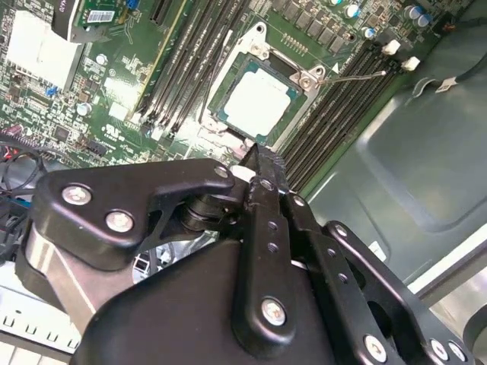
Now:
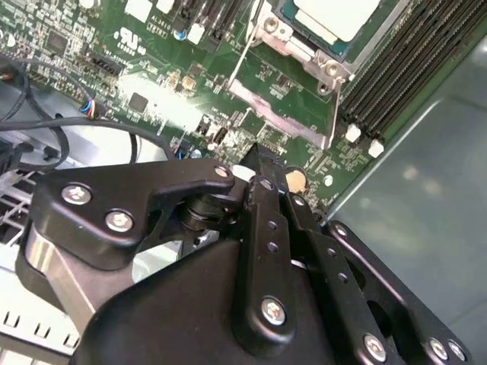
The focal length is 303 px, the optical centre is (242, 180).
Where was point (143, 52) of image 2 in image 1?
[122, 139]
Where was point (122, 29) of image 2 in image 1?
[107, 125]
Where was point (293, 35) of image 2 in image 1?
[227, 130]
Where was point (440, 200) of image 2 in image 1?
hidden
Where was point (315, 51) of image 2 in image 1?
[243, 140]
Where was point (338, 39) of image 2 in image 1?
[258, 134]
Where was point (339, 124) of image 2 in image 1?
hidden
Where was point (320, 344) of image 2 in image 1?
on the gripper
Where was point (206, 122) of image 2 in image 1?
hidden
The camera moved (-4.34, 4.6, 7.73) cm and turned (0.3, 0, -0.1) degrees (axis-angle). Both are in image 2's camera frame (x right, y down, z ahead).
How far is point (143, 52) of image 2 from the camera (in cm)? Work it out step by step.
Same point in image 1: (122, 139)
Lens distortion: small
Corrected for the turn = (122, 139) rotated by (-0.3, 0, 0.1) degrees = (122, 140)
Shift in y = 140 − 52 = 88 px
Pixels from centre = 140 − 180 = -40 px
Depth = (focal length × move down − pixels from centre × move ahead) / shift = (303 × 4.6 − (-40) × 7.73) / 88 = (1393.8 − (-309.2)) / 88 = 1703 / 88 = 19.4 cm
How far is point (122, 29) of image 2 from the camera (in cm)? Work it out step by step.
Same point in image 1: (107, 125)
Lens distortion: small
Corrected for the turn = (107, 125) rotated by (-0.3, 0, 0.1) degrees = (107, 126)
Shift in y = 126 − 29 = 97 px
Pixels from centre = 126 − 180 = -54 px
Depth = (focal length × move down − pixels from centre × move ahead) / shift = (303 × 4.6 − (-54) × 7.73) / 97 = (1393.8 − (-417.42)) / 97 = 1811.22 / 97 = 18.7 cm
